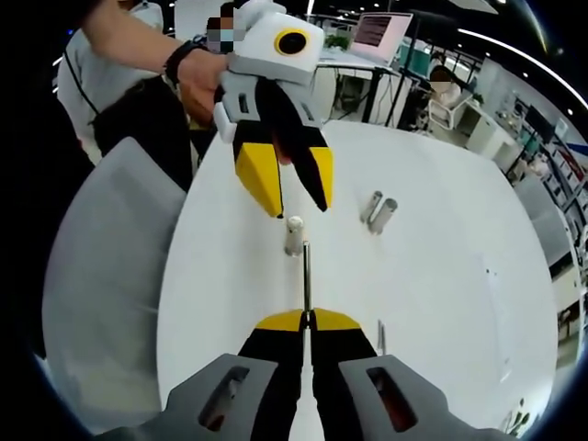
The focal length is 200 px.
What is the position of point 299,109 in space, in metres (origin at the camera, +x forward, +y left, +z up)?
(0.144, 0.004, 0.096)

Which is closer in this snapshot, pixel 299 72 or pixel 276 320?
pixel 276 320

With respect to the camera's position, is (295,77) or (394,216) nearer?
(295,77)

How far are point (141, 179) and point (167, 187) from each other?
0.06 m

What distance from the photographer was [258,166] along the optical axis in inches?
4.34

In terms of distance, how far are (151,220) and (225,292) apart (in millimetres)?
185

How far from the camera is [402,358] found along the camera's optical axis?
0.610ft

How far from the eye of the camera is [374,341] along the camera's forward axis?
0.20m

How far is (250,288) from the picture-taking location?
0.23m

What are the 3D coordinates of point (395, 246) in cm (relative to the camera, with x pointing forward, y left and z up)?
(28.2, -14.4, -3.5)

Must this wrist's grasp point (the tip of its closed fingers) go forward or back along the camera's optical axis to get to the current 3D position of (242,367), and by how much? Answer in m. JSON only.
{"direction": "back", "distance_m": 0.076}

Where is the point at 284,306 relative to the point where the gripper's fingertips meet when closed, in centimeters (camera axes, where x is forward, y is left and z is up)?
(9.7, 2.8, -3.9)

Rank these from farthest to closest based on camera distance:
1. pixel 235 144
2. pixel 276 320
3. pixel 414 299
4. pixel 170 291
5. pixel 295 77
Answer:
pixel 414 299, pixel 170 291, pixel 295 77, pixel 235 144, pixel 276 320

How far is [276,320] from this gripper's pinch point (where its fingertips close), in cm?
4.1

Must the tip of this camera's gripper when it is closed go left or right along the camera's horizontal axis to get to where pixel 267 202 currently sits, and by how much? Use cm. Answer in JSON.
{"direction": "left", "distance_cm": 2.6}

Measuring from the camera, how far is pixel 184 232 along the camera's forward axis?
0.876ft

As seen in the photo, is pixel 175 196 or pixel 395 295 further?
pixel 175 196

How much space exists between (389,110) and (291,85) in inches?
80.95

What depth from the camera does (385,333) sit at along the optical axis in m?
0.21

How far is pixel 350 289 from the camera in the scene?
24.0 centimetres

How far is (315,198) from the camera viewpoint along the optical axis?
13.9 centimetres

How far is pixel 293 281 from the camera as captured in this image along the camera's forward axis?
243 mm

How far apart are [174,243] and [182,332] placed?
138 millimetres

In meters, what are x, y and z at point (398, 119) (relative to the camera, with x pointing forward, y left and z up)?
(1.794, -1.069, 1.184)

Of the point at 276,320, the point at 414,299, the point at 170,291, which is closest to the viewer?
the point at 276,320

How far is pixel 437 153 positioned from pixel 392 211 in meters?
0.43

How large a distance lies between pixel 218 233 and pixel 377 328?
0.852 ft
